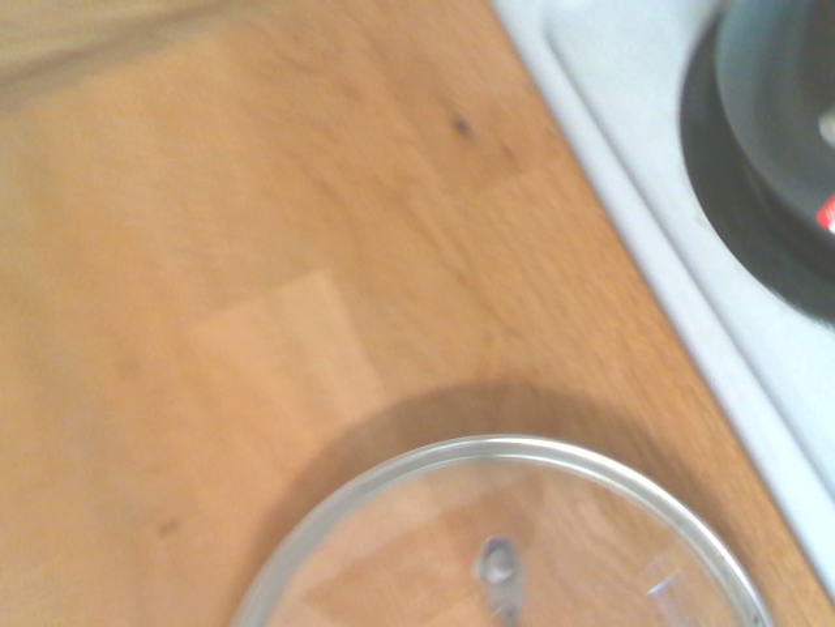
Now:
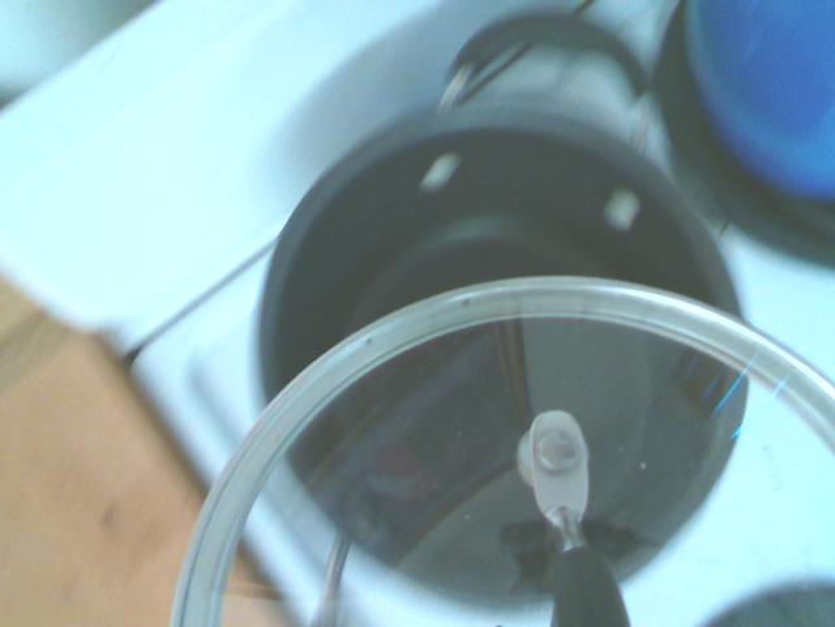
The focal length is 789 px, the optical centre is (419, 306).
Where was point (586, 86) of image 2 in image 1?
out of view
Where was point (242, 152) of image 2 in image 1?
out of view
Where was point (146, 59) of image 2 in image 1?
out of view
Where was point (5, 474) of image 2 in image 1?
[345, 30]
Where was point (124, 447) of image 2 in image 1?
[489, 33]
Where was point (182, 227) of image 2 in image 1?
out of view
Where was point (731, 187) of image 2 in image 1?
out of view
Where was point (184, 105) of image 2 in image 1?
out of view
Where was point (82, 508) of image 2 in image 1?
[432, 87]
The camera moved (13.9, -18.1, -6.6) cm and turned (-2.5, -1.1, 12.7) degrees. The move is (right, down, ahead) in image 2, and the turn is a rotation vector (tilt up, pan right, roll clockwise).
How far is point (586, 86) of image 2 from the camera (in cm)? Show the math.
Same point in image 1: out of view, so can't triangulate
Depth ≈ 38.6 cm
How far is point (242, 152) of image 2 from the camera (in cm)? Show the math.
Same point in image 1: out of view, so can't triangulate
Depth ≈ 31.7 cm
